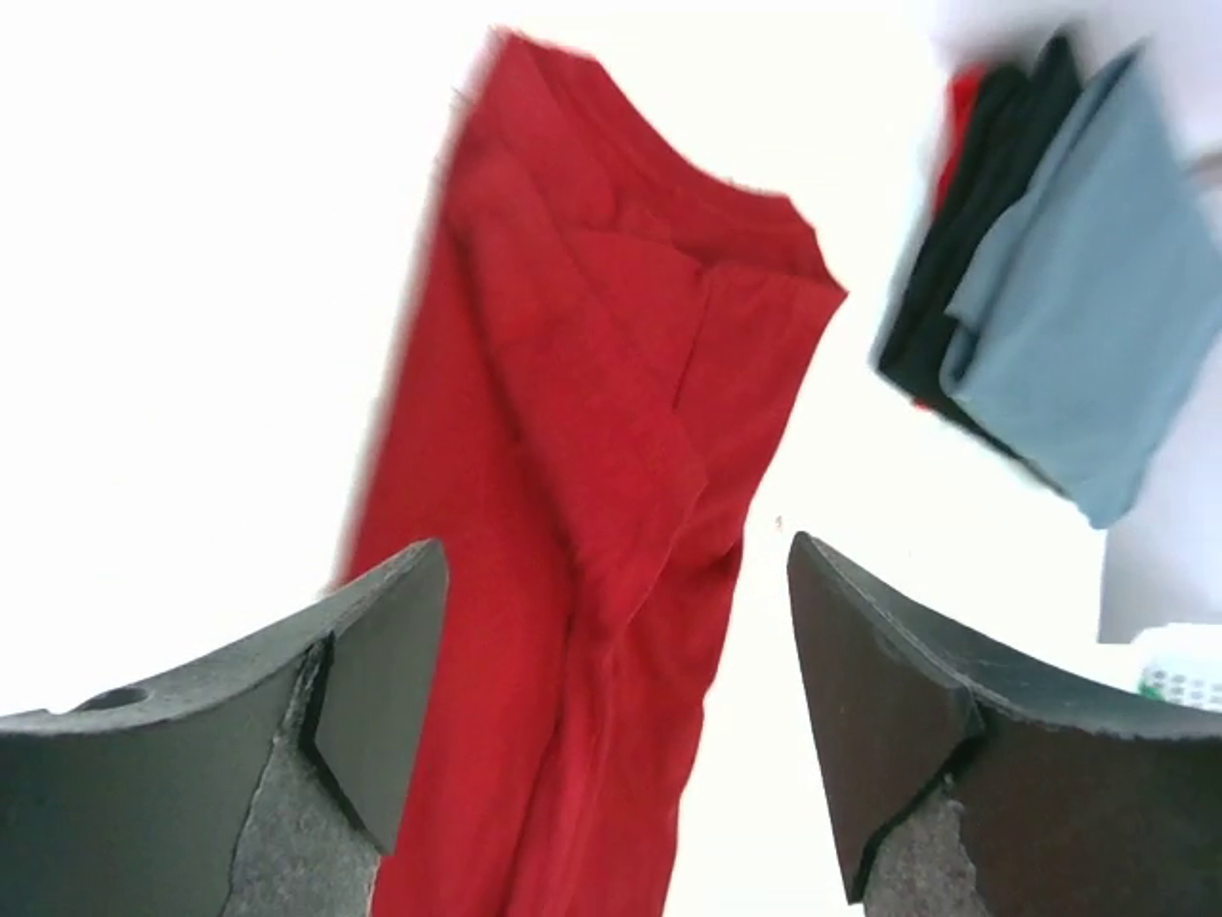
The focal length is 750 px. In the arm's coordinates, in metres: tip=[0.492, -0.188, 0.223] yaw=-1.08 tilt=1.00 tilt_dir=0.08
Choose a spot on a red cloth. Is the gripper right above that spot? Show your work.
Red cloth: at (625, 310)
Where the gripper would land: (371, 506)
Gap right in the image: about 0.115 m
Gap up in the image: about 0.092 m
Image right, in the arm's axes = (cos(yaw), sin(yaw)) = (cos(-1.08), sin(-1.08)) = (0.471, -0.882)
Image up, in the arm's axes = (-sin(yaw), cos(yaw)) = (0.882, 0.471)
Move = gap right * image right + gap up * image up = 0.115 * (0.471, -0.882) + 0.092 * (0.882, 0.471) = (0.135, -0.058) m
New position = tip + move = (0.492, -0.188) + (0.135, -0.058) = (0.627, -0.246) m
Length of the move = sqrt(0.135^2 + (-0.058)^2) = 0.147 m
Lined up (within 0.02 m)? 0.147 >= 0.02, so no
